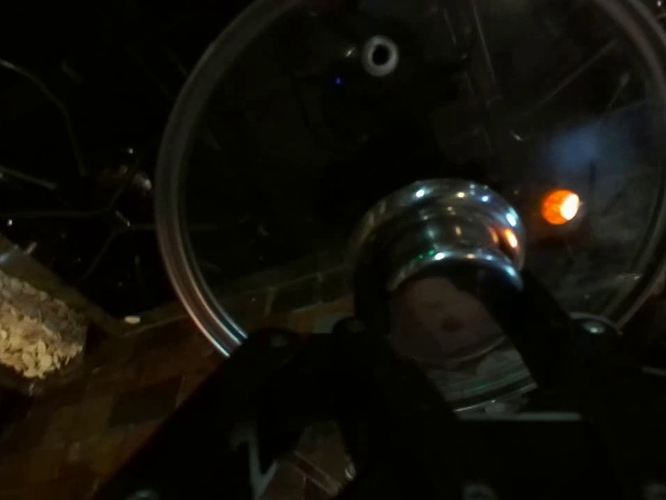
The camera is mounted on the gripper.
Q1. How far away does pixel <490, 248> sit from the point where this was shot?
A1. 15.1 cm

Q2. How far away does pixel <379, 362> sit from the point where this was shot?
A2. 10.4 cm

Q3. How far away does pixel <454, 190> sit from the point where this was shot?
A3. 16.2 cm

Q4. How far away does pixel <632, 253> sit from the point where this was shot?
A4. 20.1 cm

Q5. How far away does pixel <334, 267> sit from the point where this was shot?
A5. 20.7 cm

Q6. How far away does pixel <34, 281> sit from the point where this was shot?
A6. 63.3 cm

